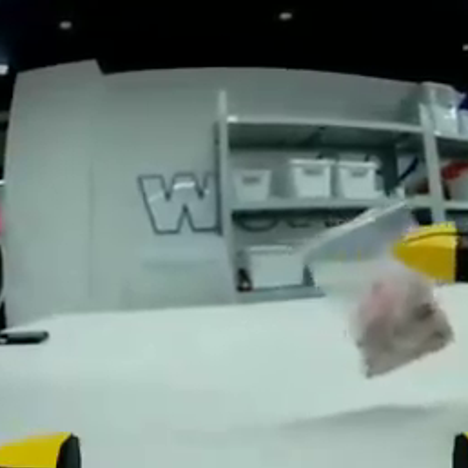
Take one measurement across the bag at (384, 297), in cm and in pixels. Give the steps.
Real span: about 11.6 cm
Edges: (352, 222), (412, 362)
Apparent span = sqrt((412 - 352)^2 + (362 - 222)^2) = 152 px
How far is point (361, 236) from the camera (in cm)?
28.2
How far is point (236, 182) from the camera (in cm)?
253.0
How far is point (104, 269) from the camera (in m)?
2.732
